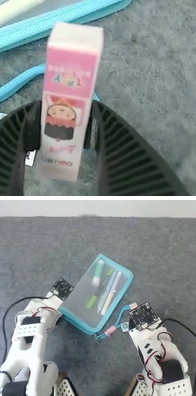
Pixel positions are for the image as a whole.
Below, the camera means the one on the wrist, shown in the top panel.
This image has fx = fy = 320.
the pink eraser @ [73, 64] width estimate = 1.7 cm
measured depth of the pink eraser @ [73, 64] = 10.3 cm
